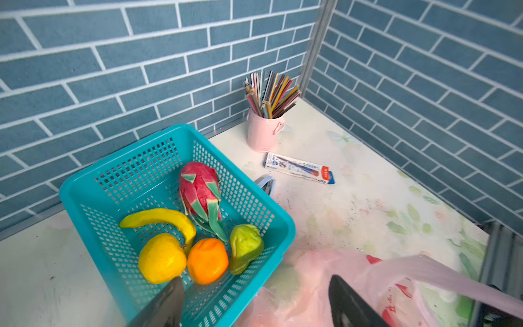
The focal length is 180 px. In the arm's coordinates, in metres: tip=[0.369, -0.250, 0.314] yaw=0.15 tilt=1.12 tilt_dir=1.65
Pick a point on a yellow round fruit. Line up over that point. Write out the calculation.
Yellow round fruit: pixel (161, 257)
Going straight down, the gripper lands at: (232, 312)
Error right in the image ≈ -0.119 m
Error up in the image ≈ 0.073 m
Image right, in the arm's axes = (cos(yaw), sin(yaw)) = (cos(0.15), sin(0.15)) = (0.989, 0.149)
Image up, in the arm's axes = (-sin(yaw), cos(yaw)) = (-0.149, 0.989)
Move = error right × image right + error up × image up = -0.119 × (0.989, 0.149) + 0.073 × (-0.149, 0.989) = (-0.129, 0.054) m
Goal = tip + move = (0.369, -0.250) + (-0.129, 0.054) = (0.240, -0.196) m
Length of the move = √((-0.129)² + 0.054²) = 0.140 m
Lined up to begin with (within 0.02 m)? 0.140 ≥ 0.02, so no
